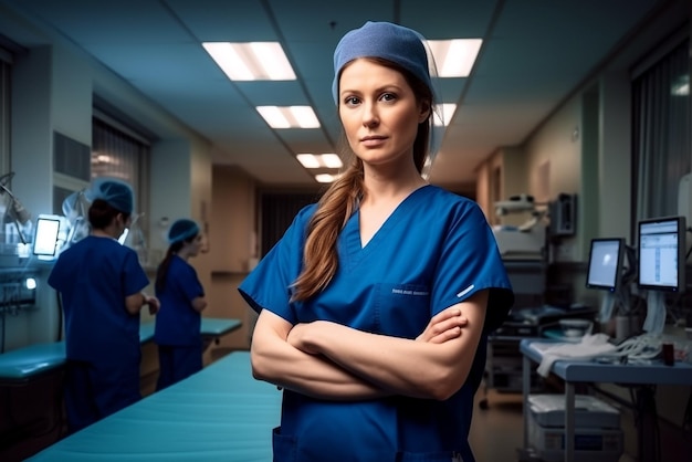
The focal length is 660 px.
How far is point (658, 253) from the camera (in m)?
2.938
